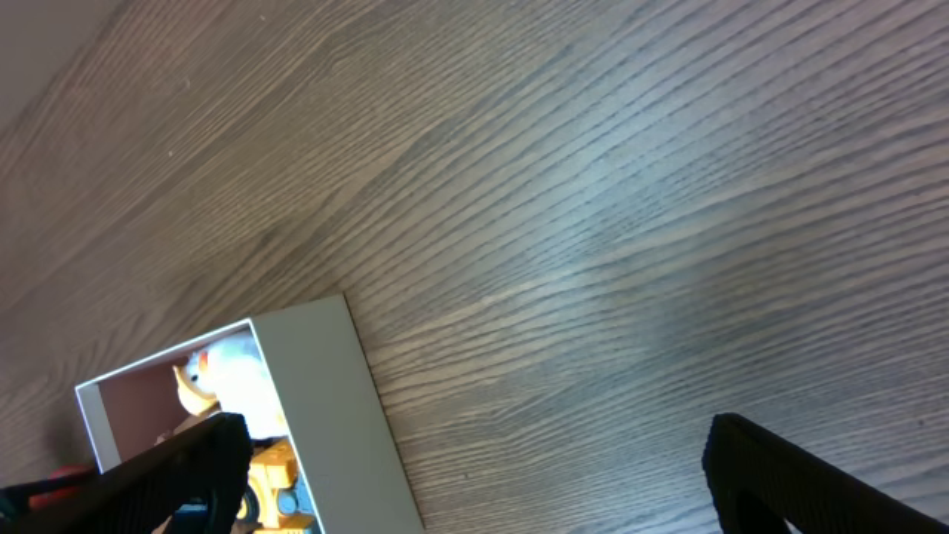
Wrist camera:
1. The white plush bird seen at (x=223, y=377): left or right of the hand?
left
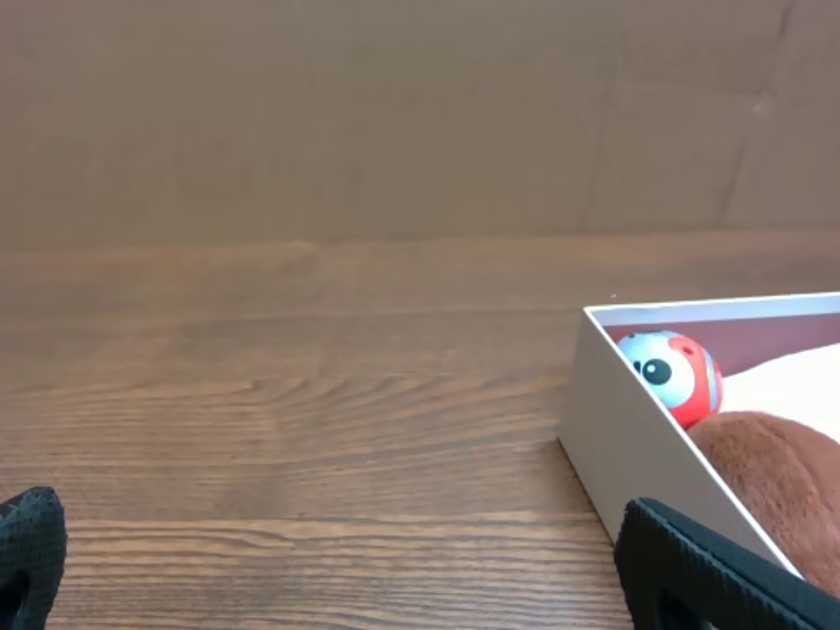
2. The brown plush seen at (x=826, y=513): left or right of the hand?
right
